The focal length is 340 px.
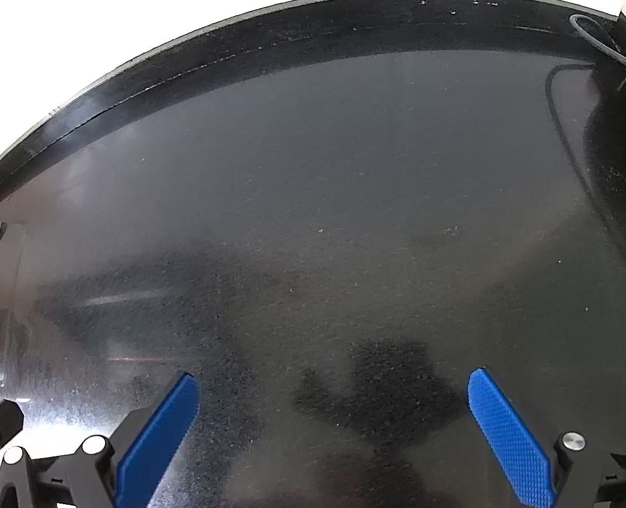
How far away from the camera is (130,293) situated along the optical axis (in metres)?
0.24

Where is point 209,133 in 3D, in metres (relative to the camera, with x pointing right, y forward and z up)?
(-0.095, 0.282, 0.112)

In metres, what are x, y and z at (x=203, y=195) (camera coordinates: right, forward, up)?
(-0.090, 0.259, 0.048)

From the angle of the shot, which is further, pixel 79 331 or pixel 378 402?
pixel 79 331

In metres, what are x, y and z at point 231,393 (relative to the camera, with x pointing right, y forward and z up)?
(-0.055, 0.203, -0.092)

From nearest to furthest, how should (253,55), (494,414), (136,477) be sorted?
(136,477) < (494,414) < (253,55)

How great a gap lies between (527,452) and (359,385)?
131mm

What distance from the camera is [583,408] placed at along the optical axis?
0.468 feet

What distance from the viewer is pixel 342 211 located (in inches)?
8.97

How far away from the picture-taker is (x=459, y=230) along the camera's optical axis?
0.20 metres

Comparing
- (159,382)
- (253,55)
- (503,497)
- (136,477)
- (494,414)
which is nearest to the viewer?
(136,477)

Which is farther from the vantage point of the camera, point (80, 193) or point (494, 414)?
point (80, 193)

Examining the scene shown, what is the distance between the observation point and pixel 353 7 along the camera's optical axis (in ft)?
0.85

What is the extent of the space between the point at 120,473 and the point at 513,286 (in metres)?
0.22

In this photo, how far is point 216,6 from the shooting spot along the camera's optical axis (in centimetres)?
25.4

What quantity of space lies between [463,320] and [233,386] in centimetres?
15.4

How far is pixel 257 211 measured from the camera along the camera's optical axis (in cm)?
24.3

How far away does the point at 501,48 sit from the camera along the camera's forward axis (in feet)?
0.81

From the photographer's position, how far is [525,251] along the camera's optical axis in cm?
18.8

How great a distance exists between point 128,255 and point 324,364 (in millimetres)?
191

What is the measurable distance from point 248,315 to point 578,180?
0.27m

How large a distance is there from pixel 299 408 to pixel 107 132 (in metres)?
0.36

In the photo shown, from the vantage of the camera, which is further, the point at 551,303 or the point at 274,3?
the point at 274,3
